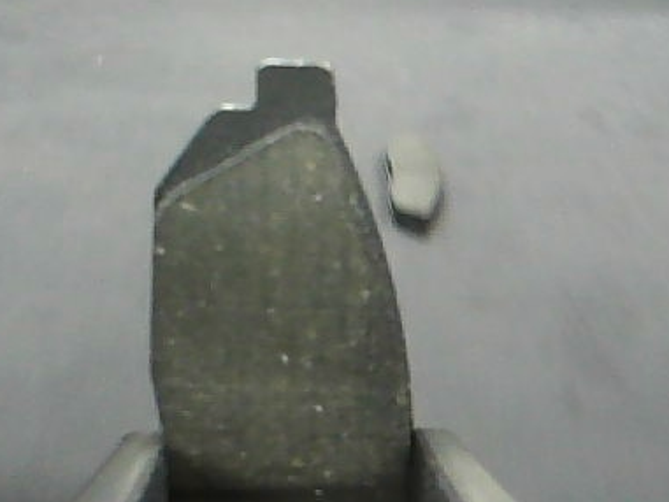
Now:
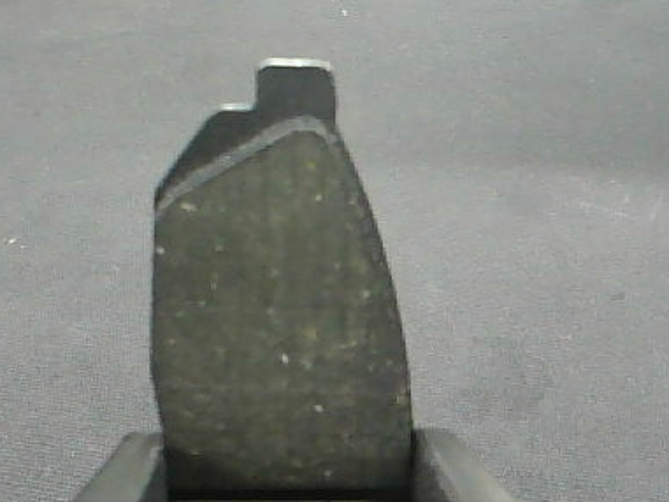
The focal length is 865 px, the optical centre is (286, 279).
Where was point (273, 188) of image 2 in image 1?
moved
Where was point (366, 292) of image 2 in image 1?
moved
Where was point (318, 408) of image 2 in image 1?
moved
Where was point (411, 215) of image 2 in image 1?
[385, 36]
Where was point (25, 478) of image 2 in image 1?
[143, 171]
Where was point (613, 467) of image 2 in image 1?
[521, 149]
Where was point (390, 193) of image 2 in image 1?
[369, 26]
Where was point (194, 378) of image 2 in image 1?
moved
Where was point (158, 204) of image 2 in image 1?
on the gripper
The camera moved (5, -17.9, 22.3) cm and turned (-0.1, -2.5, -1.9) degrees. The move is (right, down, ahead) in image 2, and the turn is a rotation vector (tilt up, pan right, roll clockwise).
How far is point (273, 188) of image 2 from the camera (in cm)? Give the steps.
Same point in image 1: it moved, so can't triangulate
Estimated depth ≈ 11.2 cm
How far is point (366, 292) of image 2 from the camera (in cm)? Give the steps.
Same point in image 1: it moved, so can't triangulate
Estimated depth ≈ 11.4 cm
